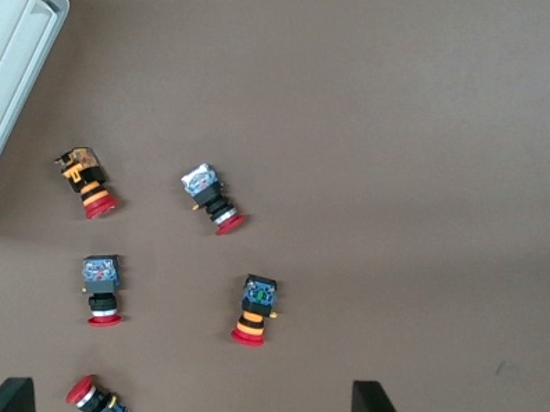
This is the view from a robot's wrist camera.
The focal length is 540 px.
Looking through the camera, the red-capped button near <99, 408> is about 60.6 cm away.
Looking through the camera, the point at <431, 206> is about 63.5 cm away.
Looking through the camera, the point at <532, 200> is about 64.5 cm away.
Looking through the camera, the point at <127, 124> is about 59.3 cm away.
